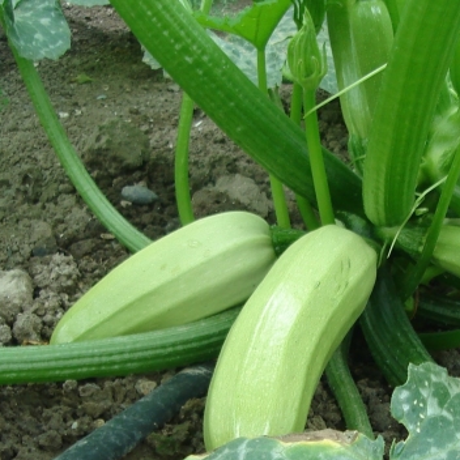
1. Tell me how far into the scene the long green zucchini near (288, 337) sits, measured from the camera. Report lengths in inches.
about 32.5 in
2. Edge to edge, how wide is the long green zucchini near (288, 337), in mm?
about 62 mm
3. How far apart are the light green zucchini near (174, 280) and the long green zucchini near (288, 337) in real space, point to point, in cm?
about 13.6 cm
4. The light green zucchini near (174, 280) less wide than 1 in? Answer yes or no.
no
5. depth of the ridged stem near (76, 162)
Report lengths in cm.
about 106.1 cm
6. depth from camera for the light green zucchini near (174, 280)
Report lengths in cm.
about 92.7 cm
